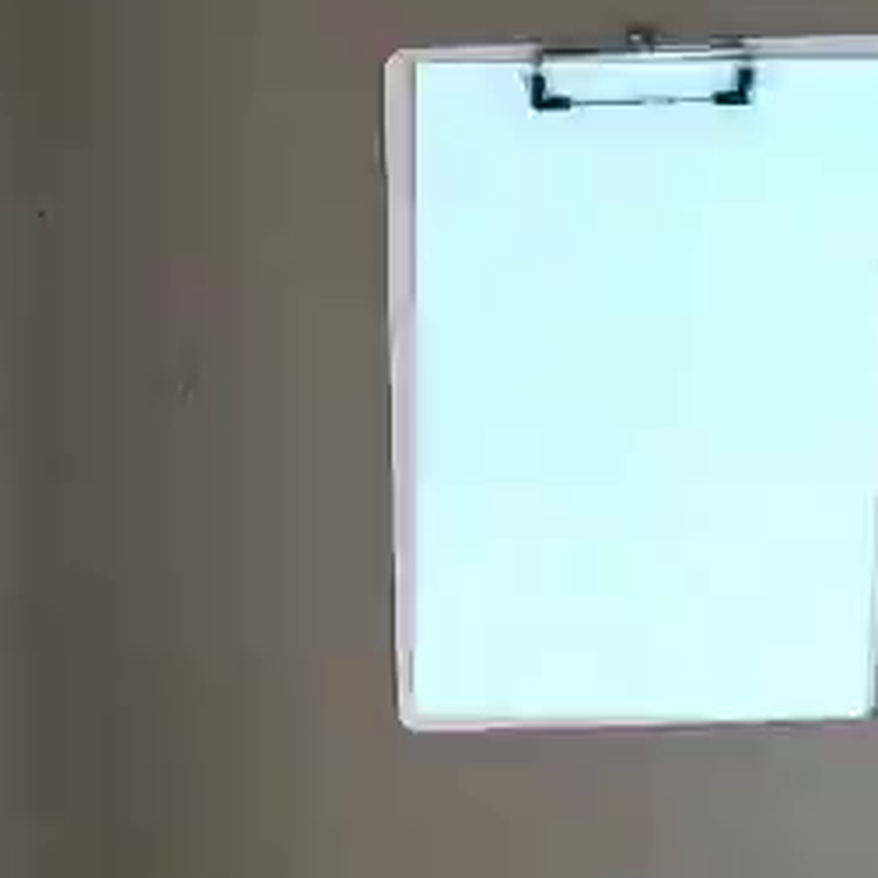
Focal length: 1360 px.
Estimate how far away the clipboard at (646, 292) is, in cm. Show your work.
Actual size ≈ 30.8 cm
Edges: (641, 47), (655, 725)
Size in pixels = √((655 − 641)² + (725 − 47)²) = 678 px
Distance from the camera = focal length × actual size ÷ size in pixels = 1360 × 30.8 ÷ 678 = 61.8 cm
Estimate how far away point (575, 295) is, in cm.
60.4
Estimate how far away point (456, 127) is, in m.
0.594
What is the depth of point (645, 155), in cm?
59.5
